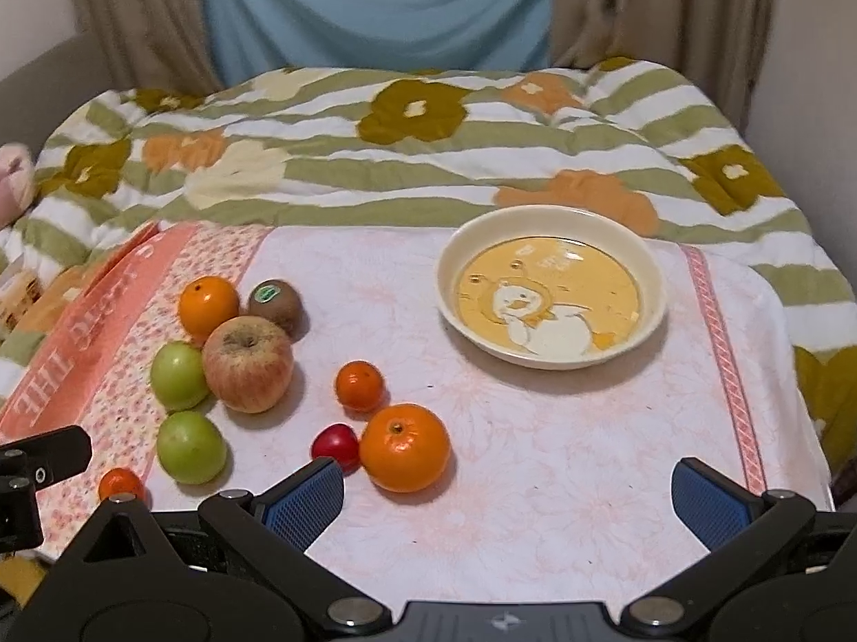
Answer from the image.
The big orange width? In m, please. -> approximately 0.060 meters
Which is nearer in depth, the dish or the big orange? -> the big orange
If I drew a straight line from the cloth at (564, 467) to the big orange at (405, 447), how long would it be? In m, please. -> approximately 0.110 meters
